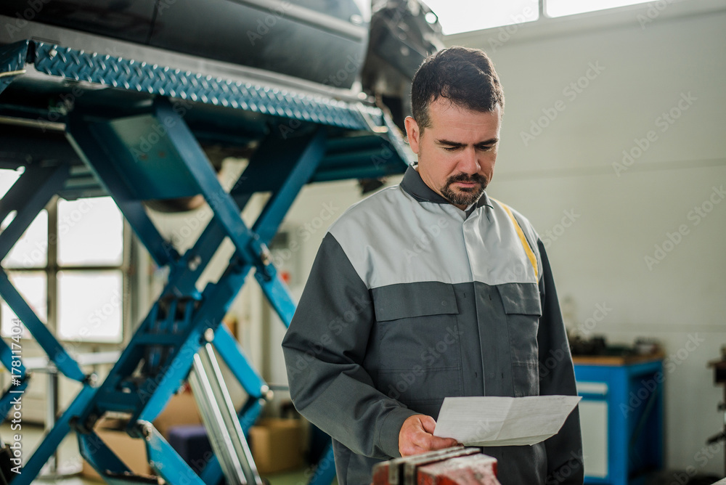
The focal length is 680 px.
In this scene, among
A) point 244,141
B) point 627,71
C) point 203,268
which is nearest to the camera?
point 203,268

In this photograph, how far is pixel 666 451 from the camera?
18.0 ft

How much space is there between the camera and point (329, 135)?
309 cm

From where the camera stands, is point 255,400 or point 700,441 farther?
point 700,441

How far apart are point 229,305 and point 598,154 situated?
4.16 meters

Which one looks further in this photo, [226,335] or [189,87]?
[226,335]

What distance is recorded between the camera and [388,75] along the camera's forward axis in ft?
11.7

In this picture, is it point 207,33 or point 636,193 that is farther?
point 636,193

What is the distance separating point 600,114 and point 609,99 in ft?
0.47

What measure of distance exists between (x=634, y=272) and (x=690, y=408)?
1.15 m

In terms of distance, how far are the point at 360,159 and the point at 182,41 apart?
3.70ft

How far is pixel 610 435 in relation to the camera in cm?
484

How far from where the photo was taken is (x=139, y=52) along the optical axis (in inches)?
93.7

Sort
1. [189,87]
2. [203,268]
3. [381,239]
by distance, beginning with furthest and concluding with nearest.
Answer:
[203,268], [189,87], [381,239]

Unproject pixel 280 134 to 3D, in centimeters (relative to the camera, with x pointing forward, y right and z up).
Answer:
(307, -37, 49)

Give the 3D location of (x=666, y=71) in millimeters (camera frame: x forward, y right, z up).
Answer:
(5555, 2470, 1394)

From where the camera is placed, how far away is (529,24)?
6.07 m

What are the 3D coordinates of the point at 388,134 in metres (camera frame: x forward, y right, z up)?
(2.97, 0.11, 0.47)

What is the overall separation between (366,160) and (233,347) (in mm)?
1105

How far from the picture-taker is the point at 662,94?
5574mm

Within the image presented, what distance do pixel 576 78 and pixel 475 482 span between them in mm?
5465

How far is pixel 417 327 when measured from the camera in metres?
1.62

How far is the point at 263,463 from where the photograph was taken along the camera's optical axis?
21.0 feet
